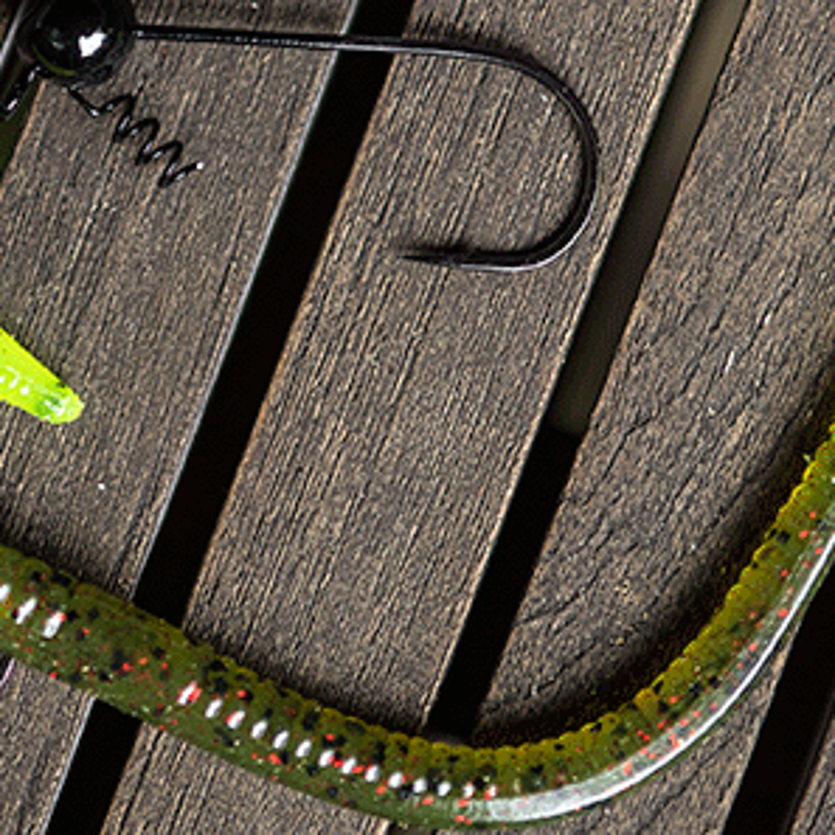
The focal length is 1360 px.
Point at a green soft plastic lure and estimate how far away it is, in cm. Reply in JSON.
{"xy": [274, 715], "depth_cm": 11.6}
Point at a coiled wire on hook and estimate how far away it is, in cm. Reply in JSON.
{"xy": [141, 133], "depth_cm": 12.1}
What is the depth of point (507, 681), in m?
0.123
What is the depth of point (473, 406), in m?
0.123
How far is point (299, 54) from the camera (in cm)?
12.1
